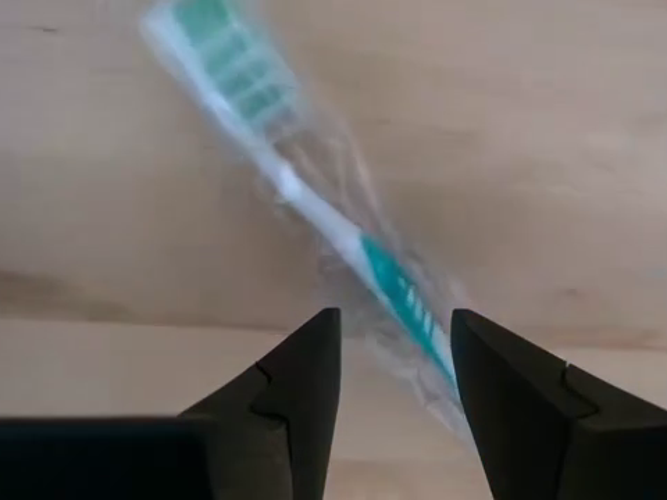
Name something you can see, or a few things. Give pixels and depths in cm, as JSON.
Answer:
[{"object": "wrapped toothbrush", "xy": [274, 165], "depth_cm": 11.2}]

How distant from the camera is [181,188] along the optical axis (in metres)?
0.115

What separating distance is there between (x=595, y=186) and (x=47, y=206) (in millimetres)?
140

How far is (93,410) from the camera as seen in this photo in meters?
0.139

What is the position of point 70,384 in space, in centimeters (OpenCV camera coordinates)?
(-7.8, 4.0, 13.6)

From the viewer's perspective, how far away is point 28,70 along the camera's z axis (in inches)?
4.17

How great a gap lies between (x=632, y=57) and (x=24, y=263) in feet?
0.531

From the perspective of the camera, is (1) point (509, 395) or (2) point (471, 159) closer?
(1) point (509, 395)

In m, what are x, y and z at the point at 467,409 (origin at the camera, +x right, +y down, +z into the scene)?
(0.029, 0.034, 0.094)

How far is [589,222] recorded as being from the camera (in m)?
0.117

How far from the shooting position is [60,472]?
3.7 cm

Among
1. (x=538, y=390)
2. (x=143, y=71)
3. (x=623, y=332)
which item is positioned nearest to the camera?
(x=538, y=390)

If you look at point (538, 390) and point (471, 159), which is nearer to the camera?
point (538, 390)

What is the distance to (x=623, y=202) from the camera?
11.5 centimetres

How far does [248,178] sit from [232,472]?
0.083 meters

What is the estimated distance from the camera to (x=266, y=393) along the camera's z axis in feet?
0.217

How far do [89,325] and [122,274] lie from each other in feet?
0.065

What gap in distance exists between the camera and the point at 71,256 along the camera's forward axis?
0.399 ft
